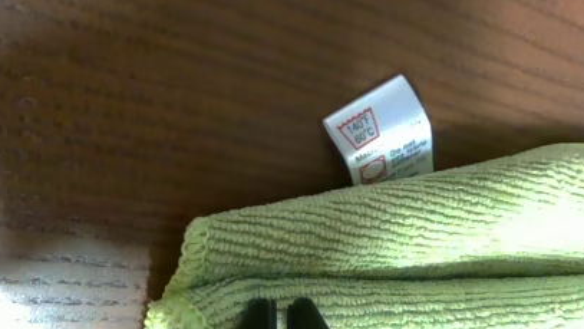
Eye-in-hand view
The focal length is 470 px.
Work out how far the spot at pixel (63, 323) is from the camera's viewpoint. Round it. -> 9 centimetres
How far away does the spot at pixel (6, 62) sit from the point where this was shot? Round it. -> 7 centimetres
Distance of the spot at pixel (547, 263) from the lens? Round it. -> 13 centimetres
